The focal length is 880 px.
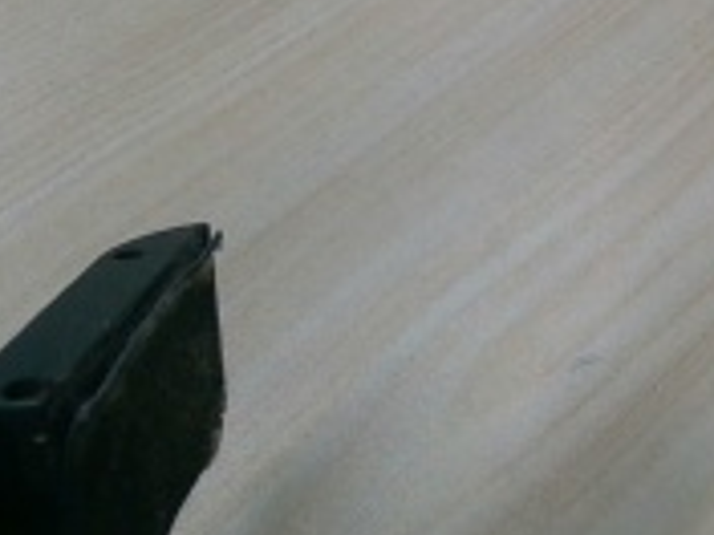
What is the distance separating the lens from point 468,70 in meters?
0.16

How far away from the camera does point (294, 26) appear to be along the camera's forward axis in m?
0.17

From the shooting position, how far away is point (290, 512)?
121 millimetres

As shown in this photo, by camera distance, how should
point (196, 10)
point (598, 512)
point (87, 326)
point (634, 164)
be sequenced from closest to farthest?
point (87, 326) < point (598, 512) < point (634, 164) < point (196, 10)

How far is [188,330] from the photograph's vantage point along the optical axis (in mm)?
91

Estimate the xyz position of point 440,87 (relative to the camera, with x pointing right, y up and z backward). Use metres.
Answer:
(0.015, 0.033, -0.157)

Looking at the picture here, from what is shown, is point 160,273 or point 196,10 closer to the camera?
point 160,273

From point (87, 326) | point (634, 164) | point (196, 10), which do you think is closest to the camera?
point (87, 326)

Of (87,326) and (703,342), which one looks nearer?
(87,326)

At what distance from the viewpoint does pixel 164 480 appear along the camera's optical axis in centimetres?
8.6

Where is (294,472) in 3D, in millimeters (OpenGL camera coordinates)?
(-8, -28, -124)

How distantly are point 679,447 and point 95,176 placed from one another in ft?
0.33

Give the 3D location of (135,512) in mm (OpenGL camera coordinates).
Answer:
(-19, -21, -80)

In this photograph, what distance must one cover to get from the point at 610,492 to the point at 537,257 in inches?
1.50

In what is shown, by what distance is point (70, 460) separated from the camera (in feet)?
0.23

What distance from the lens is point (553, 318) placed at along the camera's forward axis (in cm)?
13.3

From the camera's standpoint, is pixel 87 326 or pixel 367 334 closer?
pixel 87 326

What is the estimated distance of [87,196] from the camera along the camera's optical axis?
0.487 ft

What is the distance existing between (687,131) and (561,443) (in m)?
0.06

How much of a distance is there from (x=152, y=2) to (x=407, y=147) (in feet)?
0.20

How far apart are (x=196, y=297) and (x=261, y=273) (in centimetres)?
4.7

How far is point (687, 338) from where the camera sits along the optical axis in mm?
130

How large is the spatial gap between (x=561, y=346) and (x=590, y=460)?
0.02 m
